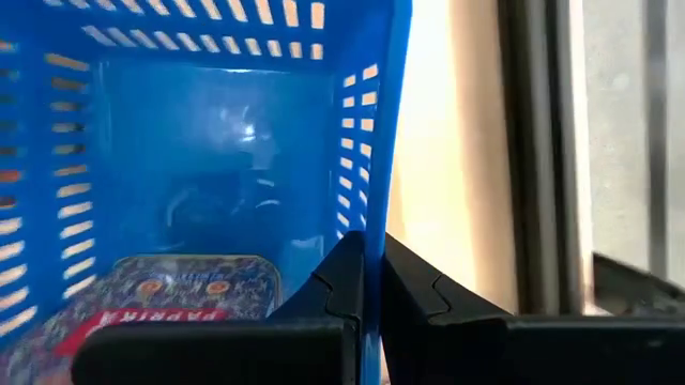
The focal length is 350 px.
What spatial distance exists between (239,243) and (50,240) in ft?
0.270

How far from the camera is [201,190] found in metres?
0.182

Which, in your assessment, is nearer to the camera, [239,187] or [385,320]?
[385,320]

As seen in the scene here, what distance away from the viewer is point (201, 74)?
0.571 ft

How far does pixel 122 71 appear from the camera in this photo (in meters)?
0.169

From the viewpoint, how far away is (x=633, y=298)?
0.544 feet

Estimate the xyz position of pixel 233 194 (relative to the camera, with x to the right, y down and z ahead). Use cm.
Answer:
(-5.7, 0.2, 18.4)

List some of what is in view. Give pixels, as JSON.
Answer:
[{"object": "paprika tin", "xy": [176, 291]}]

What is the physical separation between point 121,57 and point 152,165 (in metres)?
0.054

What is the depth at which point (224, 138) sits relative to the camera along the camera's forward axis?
17.9cm

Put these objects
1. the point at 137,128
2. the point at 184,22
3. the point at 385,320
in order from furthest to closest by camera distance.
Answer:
the point at 137,128
the point at 184,22
the point at 385,320

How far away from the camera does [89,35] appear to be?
5.88 inches

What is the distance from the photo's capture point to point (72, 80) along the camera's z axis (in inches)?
6.20

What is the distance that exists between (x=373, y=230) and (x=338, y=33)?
0.094 meters

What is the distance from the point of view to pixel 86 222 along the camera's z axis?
171 millimetres

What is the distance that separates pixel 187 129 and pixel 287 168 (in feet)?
0.177

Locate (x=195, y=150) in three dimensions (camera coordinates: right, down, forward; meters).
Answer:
(-0.075, -0.020, 0.179)

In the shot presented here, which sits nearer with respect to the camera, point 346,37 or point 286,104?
point 346,37
